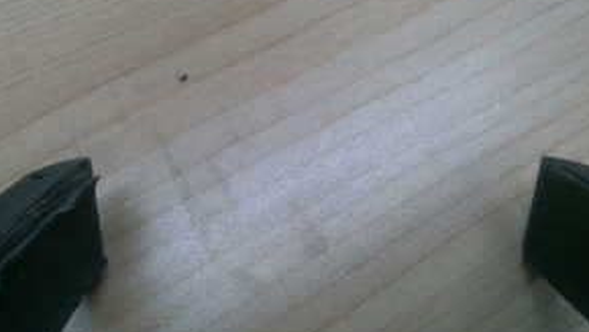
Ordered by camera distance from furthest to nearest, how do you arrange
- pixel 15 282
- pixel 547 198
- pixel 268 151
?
pixel 268 151 → pixel 547 198 → pixel 15 282

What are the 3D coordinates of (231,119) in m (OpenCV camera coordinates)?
(-0.016, -0.012, 0.108)

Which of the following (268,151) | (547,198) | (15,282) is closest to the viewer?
(15,282)

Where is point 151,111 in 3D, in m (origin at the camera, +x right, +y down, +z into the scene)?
(-0.036, -0.014, 0.108)

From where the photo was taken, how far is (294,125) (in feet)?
0.357

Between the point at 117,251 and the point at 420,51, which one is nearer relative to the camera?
the point at 117,251

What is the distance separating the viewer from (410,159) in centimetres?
10.8

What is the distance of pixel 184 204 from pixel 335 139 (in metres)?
0.039

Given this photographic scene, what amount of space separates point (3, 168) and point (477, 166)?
0.114 meters

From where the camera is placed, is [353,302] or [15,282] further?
[353,302]

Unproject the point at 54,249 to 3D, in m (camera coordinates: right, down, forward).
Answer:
(-0.038, 0.013, 0.068)

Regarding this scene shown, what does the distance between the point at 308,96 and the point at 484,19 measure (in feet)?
0.178

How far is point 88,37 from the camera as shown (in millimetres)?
113

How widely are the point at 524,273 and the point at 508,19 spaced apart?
0.222 ft

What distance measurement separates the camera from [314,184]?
0.104 meters

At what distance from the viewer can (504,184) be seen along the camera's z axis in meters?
0.107

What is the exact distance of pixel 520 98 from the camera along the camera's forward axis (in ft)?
0.378

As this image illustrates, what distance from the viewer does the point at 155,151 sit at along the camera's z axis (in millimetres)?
104

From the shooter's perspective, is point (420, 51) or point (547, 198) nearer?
point (547, 198)

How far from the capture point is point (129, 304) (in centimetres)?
9.3

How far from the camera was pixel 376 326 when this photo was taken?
9.6 cm

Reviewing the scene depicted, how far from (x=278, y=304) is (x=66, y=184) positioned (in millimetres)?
50
